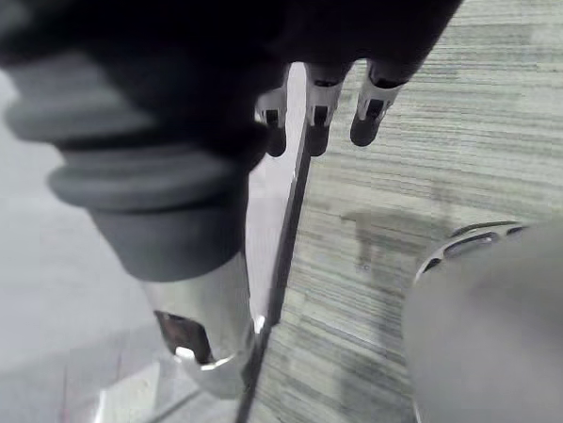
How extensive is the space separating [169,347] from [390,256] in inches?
22.34

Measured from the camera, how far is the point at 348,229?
0.619 m

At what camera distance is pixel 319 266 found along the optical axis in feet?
2.104

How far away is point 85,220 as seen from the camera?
0.233 m

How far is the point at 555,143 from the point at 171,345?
0.645 meters

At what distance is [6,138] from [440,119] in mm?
624

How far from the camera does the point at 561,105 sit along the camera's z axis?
47.3 cm

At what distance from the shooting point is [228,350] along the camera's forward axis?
72 millimetres

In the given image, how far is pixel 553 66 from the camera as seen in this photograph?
0.480 metres

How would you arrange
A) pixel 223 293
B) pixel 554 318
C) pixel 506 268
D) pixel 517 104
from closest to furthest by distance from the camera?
pixel 223 293
pixel 554 318
pixel 506 268
pixel 517 104

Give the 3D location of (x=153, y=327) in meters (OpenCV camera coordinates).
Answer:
(-0.146, 0.132, 0.314)

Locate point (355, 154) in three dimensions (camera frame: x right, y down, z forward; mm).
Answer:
(161, -125, 621)

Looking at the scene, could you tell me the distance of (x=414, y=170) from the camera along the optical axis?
567 millimetres

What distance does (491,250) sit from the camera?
0.154m

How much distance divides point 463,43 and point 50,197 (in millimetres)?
681

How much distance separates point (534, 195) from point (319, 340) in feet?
1.595

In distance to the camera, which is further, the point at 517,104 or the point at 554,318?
the point at 517,104

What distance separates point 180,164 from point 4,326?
0.251m

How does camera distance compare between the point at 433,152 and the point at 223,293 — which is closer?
the point at 223,293

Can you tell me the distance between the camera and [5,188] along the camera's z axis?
0.604 ft

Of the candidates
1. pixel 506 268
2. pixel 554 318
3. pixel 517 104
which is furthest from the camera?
pixel 517 104

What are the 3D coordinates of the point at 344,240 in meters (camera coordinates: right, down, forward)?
(0.138, 0.063, 0.621)

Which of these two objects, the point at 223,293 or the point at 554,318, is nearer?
the point at 223,293
